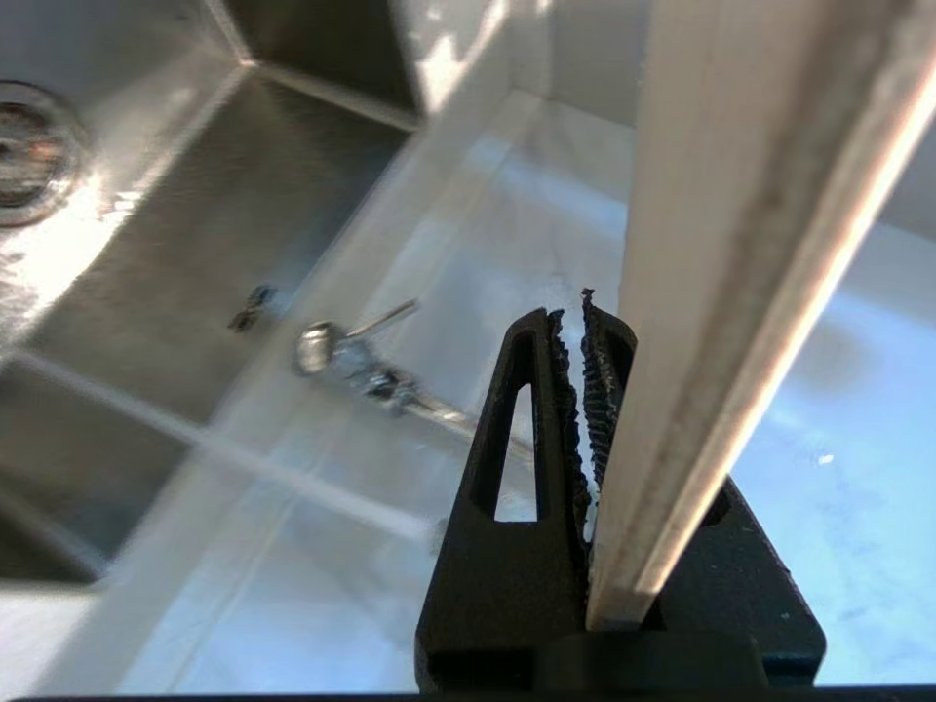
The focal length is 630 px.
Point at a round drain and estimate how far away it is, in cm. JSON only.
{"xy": [11, 137], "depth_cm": 48.9}
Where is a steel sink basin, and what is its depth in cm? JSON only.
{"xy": [232, 167], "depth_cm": 62.5}
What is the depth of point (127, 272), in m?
0.583
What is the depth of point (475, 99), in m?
0.698
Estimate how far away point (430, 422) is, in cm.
60.8
